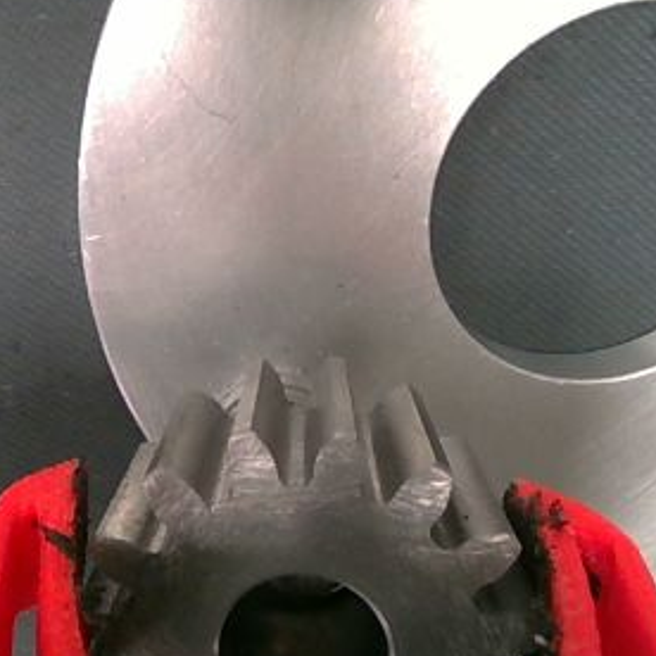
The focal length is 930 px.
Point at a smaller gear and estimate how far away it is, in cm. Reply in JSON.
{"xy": [307, 554], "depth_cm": 7.9}
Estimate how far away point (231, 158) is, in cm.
11.3
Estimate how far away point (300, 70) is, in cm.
10.9
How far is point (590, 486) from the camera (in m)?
0.136
